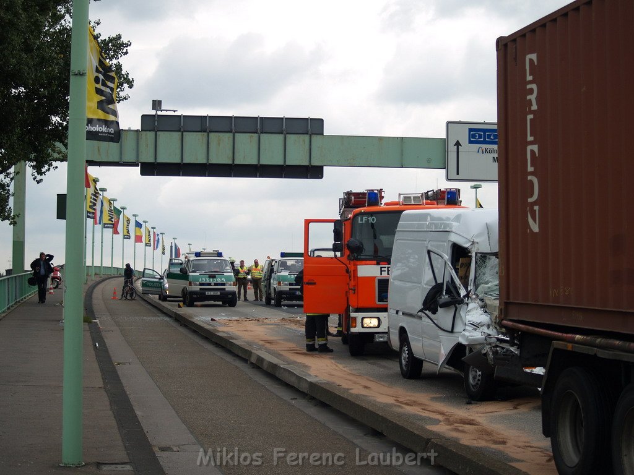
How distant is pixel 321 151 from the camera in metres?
35.6

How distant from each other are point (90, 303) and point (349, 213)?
2102cm

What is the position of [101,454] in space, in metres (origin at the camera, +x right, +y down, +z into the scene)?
(-1.81, 1.83, 7.37)

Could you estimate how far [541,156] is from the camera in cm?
704

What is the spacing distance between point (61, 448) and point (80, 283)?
154 centimetres

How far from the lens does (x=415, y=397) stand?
10.8m

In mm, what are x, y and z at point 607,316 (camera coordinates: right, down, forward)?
(1986, 544, 5977)

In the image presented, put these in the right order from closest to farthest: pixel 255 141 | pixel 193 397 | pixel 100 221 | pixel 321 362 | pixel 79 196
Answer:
1. pixel 79 196
2. pixel 193 397
3. pixel 321 362
4. pixel 255 141
5. pixel 100 221

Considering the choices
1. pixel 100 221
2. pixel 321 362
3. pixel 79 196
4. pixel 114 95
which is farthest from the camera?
pixel 100 221

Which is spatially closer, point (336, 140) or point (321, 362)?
point (321, 362)

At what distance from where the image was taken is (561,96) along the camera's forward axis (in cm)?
671

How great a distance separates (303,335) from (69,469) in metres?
14.1

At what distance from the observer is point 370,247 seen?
15.7m

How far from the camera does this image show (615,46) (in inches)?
236

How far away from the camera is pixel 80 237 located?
22.6ft

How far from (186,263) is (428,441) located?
3030 cm

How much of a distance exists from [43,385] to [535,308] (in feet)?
23.3

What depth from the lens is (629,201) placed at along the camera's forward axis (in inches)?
226

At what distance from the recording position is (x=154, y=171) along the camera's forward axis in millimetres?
35906

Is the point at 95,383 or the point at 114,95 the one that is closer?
the point at 114,95

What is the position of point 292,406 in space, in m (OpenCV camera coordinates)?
(-0.30, 2.05, 10.65)

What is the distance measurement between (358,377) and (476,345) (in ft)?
9.48

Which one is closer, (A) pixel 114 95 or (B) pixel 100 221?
(A) pixel 114 95
